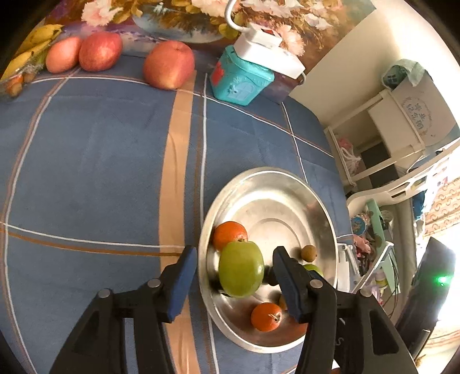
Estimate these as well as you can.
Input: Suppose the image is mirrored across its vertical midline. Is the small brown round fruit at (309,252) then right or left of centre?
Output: left
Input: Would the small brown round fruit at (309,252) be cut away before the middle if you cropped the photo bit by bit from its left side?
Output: no
